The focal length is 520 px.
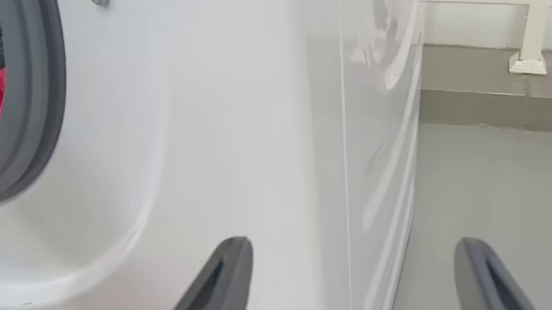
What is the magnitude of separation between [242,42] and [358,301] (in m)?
0.212

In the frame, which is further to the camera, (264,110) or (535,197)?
(535,197)

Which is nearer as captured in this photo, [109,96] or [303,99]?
[303,99]

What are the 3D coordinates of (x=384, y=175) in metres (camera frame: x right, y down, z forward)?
(0.084, 0.017, 0.393)

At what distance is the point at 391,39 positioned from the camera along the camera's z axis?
36.1cm

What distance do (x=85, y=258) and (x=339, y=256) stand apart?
0.549ft

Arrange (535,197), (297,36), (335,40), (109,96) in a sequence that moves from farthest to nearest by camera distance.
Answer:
(535,197) → (109,96) → (335,40) → (297,36)

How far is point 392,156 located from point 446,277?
10.63 inches

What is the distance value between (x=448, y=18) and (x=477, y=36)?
6.9 centimetres

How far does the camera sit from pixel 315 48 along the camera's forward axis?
200mm

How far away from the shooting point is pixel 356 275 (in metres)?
0.323

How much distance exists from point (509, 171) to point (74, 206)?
67.7 cm

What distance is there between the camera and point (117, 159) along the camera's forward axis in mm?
281

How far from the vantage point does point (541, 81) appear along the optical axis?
0.874 metres

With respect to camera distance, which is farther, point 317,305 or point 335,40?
point 317,305

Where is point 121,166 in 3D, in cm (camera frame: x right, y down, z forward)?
(-8.2, 0.6, 28.3)

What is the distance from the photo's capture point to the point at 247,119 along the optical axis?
0.711ft

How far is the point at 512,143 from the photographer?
0.845 meters

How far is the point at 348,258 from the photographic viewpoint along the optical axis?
294mm

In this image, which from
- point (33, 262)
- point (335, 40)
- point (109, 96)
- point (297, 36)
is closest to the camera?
point (297, 36)

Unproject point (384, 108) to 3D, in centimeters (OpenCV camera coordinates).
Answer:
(7.6, -3.3, 35.7)

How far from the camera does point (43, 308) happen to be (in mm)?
361

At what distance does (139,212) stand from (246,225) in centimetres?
6.5
